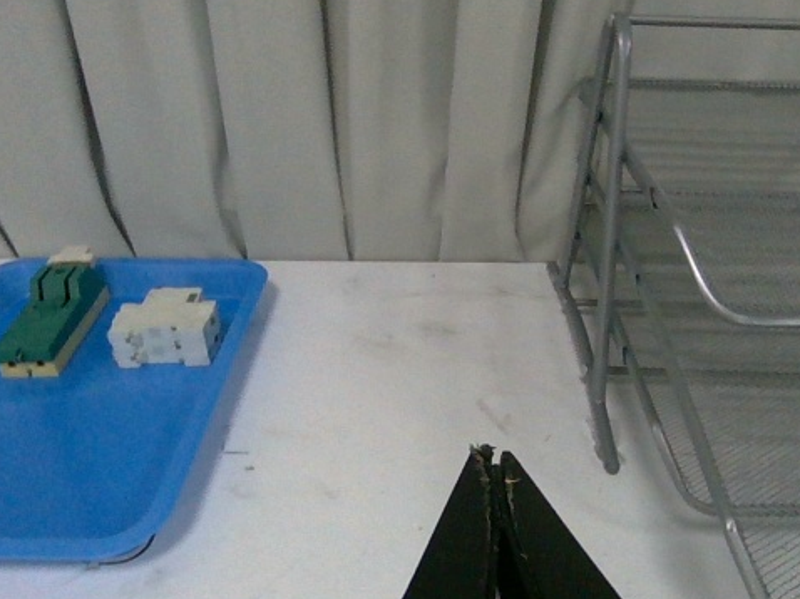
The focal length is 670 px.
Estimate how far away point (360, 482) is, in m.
0.444
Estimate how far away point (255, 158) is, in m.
0.602
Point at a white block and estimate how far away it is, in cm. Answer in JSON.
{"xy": [166, 327], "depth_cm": 53.0}
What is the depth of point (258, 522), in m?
0.415
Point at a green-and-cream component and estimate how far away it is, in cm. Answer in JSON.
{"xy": [51, 322], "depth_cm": 55.1}
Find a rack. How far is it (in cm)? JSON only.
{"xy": [757, 318], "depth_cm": 32.7}
